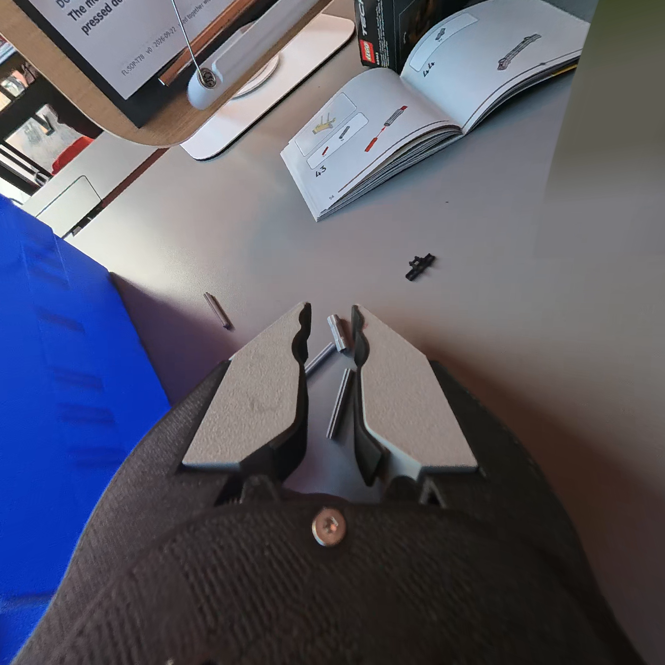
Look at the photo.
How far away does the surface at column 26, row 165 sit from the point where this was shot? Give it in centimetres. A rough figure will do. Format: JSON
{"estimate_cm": 170}
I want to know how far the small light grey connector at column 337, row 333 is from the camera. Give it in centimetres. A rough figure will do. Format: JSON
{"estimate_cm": 17}
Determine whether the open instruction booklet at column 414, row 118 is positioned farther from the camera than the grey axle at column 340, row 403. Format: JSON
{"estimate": true}
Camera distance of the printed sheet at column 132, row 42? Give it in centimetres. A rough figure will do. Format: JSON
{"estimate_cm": 18}
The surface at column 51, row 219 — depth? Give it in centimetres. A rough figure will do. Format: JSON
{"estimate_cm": 36}
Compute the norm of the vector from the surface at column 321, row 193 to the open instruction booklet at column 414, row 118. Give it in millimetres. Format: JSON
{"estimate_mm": 80}
